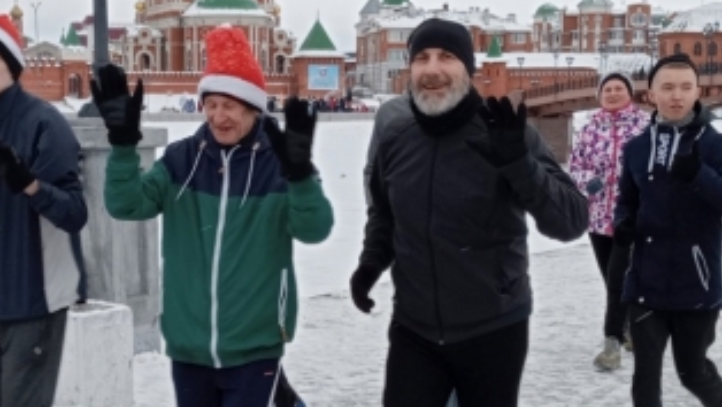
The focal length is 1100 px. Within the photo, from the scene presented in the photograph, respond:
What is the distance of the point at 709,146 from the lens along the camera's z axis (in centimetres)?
468

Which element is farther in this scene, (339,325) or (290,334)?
(339,325)

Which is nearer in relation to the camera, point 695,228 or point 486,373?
point 486,373

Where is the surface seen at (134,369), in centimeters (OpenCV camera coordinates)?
(-138, 102, 705)

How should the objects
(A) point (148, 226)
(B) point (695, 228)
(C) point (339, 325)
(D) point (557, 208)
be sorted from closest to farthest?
(D) point (557, 208) < (B) point (695, 228) < (A) point (148, 226) < (C) point (339, 325)

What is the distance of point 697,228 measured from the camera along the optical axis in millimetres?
4570

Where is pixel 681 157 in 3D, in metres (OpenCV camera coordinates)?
(1.31, -0.19, 4.40)

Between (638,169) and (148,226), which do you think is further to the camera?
(148,226)

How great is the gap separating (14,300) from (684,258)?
2599 mm

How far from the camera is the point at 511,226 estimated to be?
3.58 m

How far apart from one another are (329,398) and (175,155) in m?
2.97

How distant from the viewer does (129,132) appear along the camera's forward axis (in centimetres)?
386

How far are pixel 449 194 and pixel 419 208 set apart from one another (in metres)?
0.12

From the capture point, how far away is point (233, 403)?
12.5 ft

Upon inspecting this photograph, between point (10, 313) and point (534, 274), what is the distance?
776cm

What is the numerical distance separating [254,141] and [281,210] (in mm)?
269

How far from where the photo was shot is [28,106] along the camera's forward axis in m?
4.17

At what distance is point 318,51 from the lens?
2950 inches

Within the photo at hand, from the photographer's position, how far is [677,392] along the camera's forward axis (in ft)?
21.2

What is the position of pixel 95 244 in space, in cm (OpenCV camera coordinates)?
(-157, 24, 686)

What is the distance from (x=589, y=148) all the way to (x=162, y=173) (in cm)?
387

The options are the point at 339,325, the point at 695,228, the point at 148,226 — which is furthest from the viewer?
the point at 339,325

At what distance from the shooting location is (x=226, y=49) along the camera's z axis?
4012mm
